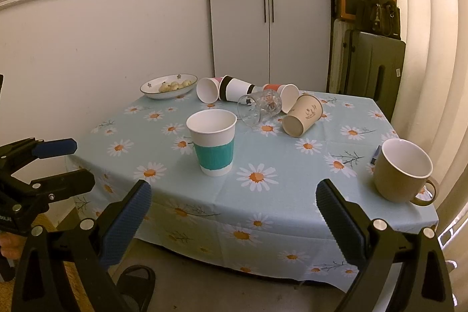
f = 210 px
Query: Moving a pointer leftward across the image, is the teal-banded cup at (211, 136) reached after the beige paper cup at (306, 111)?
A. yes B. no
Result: A.
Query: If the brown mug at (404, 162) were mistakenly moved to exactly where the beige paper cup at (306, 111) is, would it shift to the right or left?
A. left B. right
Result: A.
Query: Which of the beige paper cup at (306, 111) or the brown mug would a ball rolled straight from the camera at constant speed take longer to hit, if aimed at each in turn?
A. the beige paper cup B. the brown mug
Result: A.
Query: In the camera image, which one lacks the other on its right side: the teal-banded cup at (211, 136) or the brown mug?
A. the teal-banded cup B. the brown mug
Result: B.
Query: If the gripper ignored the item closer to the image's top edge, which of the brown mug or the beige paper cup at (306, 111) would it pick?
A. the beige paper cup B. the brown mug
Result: B.
